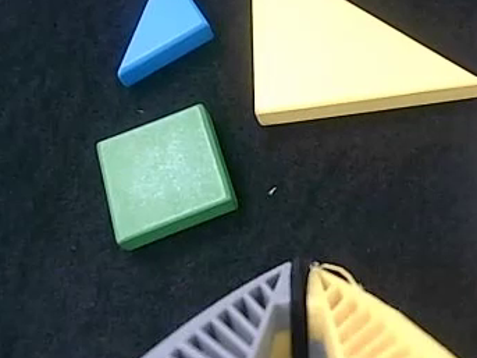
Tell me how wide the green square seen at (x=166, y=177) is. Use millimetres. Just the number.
35

